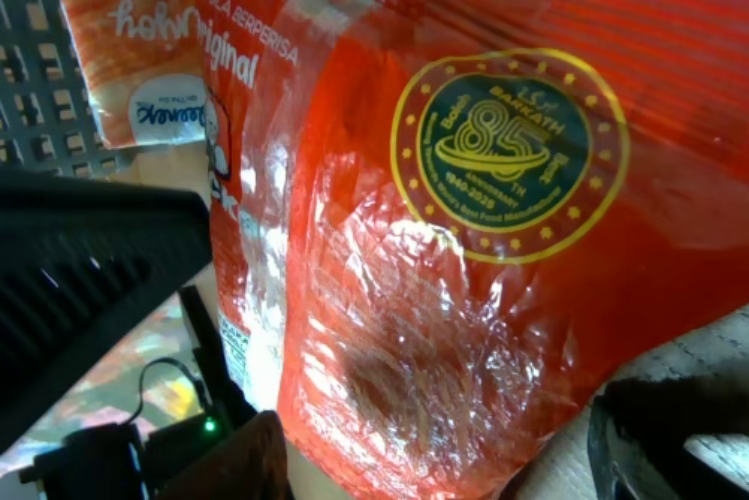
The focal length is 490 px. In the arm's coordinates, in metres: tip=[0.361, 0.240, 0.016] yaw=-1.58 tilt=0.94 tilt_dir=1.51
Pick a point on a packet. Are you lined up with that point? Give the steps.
Packet: pixel (525, 178)
Where the gripper would land if it went straight down: (425, 445)
Offset right in the picture ~ 0.022 m
Offset up in the picture ~ 0.056 m
Picture right, in the arm's axes = (cos(yaw), sin(yaw)) = (cos(-1.58), sin(-1.58)) = (-0.009, -1.000)
Picture up, in the arm's axes = (-sin(yaw), cos(yaw)) = (1.000, -0.009)
Move = offset right * picture right + offset up * picture up = 0.022 * (-0.009, -1.000) + 0.056 * (1.000, -0.009) = (0.056, -0.023) m
Goal = tip + move = (0.361, 0.240) + (0.056, -0.023) = (0.417, 0.217) m
Distance to move = sqrt(0.056**2 + (-0.023)**2) = 0.061 m
Lined up (within 0.02 m)? 0.061 >= 0.02, so no
